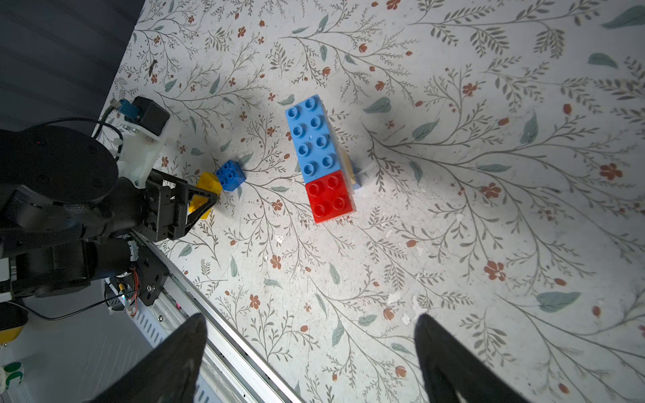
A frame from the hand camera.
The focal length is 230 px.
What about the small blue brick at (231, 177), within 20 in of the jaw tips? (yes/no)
Yes.
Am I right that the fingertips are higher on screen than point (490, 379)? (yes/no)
Yes.
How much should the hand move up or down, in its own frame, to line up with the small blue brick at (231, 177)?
1.3 in down.
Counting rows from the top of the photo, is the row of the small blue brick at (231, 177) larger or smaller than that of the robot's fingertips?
Smaller.
